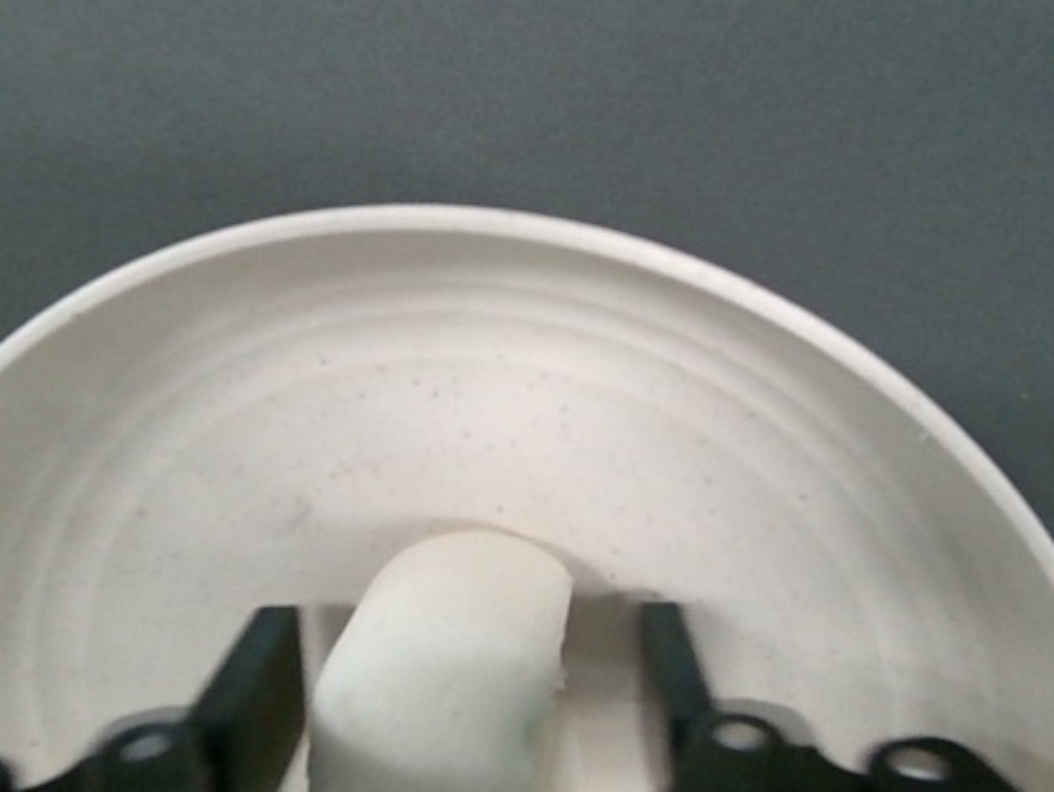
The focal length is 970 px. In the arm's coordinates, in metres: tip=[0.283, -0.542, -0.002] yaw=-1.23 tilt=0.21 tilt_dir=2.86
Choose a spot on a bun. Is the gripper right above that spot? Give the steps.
Bun: pixel (438, 715)
Where the gripper would land: (471, 694)
Error right in the image ≈ 0.001 m
Error up in the image ≈ 0.019 m (measured parallel to the ground, though from here the point appears below the landing spot)
Image right, in the arm's axes = (cos(yaw), sin(yaw)) = (cos(-1.23), sin(-1.23)) = (0.334, -0.942)
Image up, in the arm's axes = (-sin(yaw), cos(yaw)) = (0.942, 0.334)
Move = error right · image right + error up · image up = 0.001 · (0.334, -0.942) + 0.019 · (0.942, 0.334) = (0.018, 0.005) m
Goal = tip + move = (0.283, -0.542) + (0.018, 0.005) = (0.301, -0.537) m
Length of the move = √(0.018² + 0.005²) = 0.019 m
Lined up (within 0.02 m)? 0.019 < 0.02, so yes
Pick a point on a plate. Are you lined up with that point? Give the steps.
Plate: pixel (475, 371)
Where the gripper would land: (471, 694)
Error right in the image ≈ 0.002 m
Error up in the image ≈ 0.057 m
Image right, in the arm's axes = (cos(yaw), sin(yaw)) = (cos(-1.23), sin(-1.23)) = (0.334, -0.942)
Image up, in the arm's axes = (-sin(yaw), cos(yaw)) = (0.942, 0.334)
Move = error right · image right + error up · image up = 0.002 · (0.334, -0.942) + 0.057 · (0.942, 0.334) = (0.054, 0.017) m
Goal = tip + move = (0.283, -0.542) + (0.054, 0.017) = (0.337, -0.525) m
Length of the move = √(0.054² + 0.017²) = 0.057 m
Lined up (within 0.02 m)? 0.057 ≥ 0.02, so no
